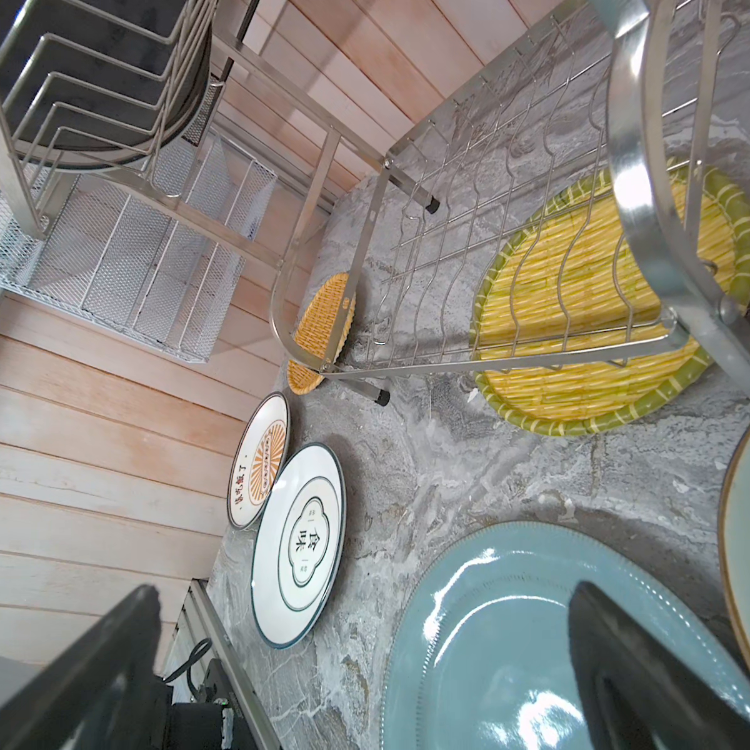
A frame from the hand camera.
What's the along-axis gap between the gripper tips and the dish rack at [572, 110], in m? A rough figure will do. 0.36 m
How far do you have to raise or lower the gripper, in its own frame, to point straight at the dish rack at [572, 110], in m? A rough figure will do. up: 0.11 m
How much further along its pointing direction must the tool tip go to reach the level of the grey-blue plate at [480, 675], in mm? 84 mm
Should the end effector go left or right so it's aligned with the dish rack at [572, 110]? right
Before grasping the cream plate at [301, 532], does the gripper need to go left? yes
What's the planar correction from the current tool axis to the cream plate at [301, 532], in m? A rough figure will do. left: 0.07 m and down: 0.29 m
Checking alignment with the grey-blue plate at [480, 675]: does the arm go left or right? right
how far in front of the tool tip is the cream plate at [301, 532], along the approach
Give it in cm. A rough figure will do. 29 cm
